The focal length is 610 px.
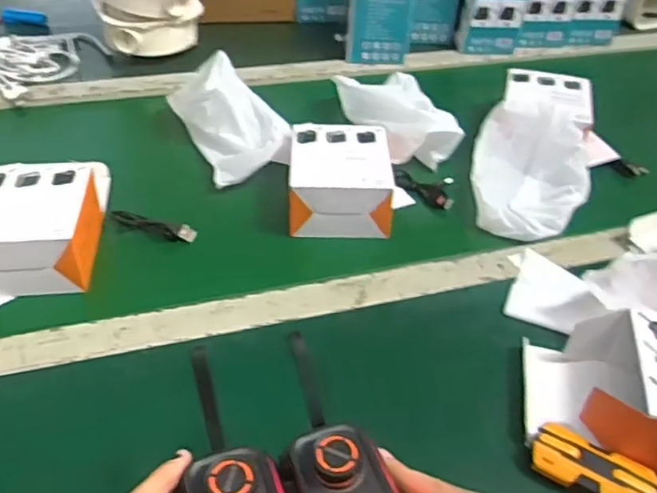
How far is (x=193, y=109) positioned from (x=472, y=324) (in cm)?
41.0

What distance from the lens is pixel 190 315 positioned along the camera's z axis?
1.719ft

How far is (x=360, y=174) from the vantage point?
0.59 m

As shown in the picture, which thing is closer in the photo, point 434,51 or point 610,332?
point 610,332

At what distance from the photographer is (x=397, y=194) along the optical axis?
670 millimetres

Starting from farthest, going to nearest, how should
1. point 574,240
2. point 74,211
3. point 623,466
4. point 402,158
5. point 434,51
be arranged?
1. point 434,51
2. point 402,158
3. point 574,240
4. point 74,211
5. point 623,466

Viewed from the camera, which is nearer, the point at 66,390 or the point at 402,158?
the point at 66,390

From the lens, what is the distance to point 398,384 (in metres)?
0.49

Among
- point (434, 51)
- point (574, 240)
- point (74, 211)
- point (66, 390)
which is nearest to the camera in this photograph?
point (66, 390)

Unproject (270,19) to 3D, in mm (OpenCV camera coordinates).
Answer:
(-94, -372, 1006)

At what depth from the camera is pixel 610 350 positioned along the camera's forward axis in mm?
459

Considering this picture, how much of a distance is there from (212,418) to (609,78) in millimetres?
1203

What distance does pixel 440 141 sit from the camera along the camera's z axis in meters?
0.69

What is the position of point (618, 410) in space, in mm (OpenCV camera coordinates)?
(196, 111, 413)

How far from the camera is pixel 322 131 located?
0.65m

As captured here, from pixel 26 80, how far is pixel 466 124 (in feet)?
1.89

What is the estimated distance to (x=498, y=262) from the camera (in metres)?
0.59

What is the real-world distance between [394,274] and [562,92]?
352mm

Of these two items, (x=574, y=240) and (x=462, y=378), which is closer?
(x=462, y=378)

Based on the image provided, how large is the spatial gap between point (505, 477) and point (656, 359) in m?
0.13

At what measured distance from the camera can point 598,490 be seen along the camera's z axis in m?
0.40

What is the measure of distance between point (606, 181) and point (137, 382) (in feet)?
1.95

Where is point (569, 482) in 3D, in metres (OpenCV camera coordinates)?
(0.160, 0.156, 0.406)
